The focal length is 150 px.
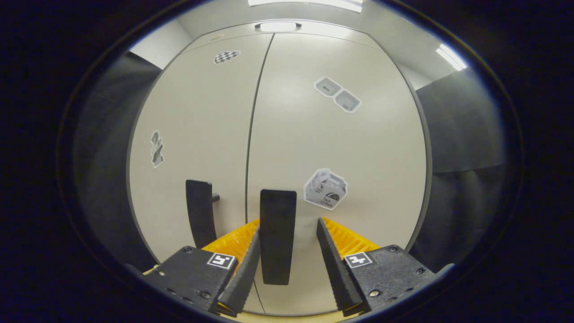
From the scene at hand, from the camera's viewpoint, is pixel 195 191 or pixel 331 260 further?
pixel 195 191

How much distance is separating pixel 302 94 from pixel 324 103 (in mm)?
29

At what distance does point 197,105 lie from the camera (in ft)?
0.504

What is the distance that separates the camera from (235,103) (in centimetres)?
15.4

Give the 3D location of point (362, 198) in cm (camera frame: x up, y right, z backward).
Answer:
(-4.3, 8.5, -14.7)

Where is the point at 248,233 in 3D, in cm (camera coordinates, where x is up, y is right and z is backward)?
(-6.8, -3.5, -10.9)

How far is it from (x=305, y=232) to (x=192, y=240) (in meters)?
0.160

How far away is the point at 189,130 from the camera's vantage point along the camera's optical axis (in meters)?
0.151

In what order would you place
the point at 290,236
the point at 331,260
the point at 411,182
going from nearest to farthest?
the point at 331,260 → the point at 290,236 → the point at 411,182

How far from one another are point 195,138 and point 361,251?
0.213 meters

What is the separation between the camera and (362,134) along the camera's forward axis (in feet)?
0.496

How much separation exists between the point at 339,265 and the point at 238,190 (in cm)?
12.6

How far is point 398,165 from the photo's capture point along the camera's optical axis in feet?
0.489

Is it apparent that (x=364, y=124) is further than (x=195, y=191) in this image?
Yes

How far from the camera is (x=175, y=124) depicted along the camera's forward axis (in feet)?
0.496

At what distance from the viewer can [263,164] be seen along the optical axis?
5.88 inches

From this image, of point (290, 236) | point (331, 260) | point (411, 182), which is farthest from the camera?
point (411, 182)

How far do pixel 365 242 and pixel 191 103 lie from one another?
10.58 inches

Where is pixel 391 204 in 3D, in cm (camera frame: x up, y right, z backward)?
(-5.9, 13.5, -14.7)

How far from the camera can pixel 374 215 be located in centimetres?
14.6

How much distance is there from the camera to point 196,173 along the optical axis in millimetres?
148

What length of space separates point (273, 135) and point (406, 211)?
21.9 cm

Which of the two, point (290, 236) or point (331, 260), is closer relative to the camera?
point (331, 260)
